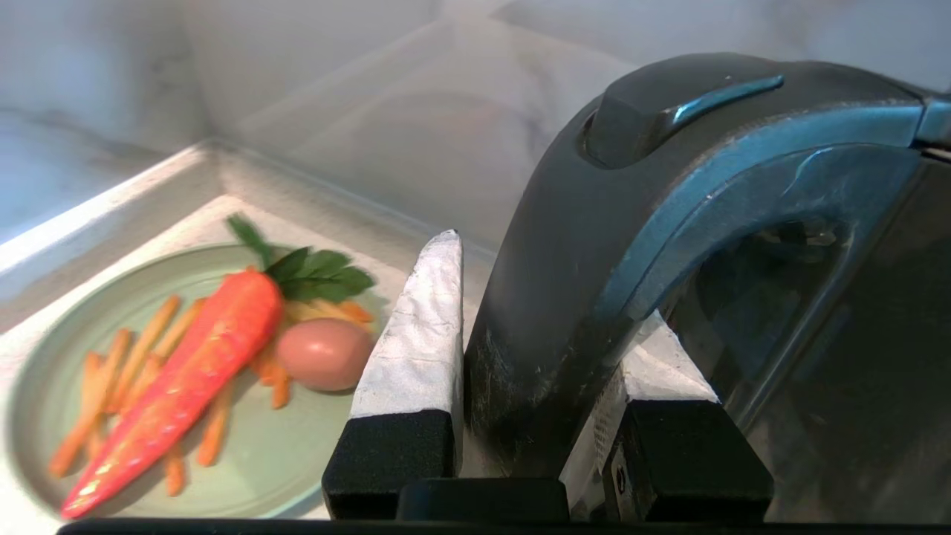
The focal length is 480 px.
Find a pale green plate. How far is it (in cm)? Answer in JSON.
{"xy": [297, 461], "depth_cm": 27.4}
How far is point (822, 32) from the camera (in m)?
0.202
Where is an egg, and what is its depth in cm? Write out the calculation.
Pixel: (326, 354)
Edge pixels: (314, 390), (330, 318)
Size in the image = √((330 - 314)² + (390 - 318)²) = 74 px
Actual size ≈ 4.6 cm
Depth = focal length · actual size / size in the image = 480 · 4.6 / 74 = 29.8 cm
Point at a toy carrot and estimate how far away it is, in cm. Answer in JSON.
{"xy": [186, 371], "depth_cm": 26.3}
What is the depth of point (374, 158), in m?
0.347
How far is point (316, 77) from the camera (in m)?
0.324
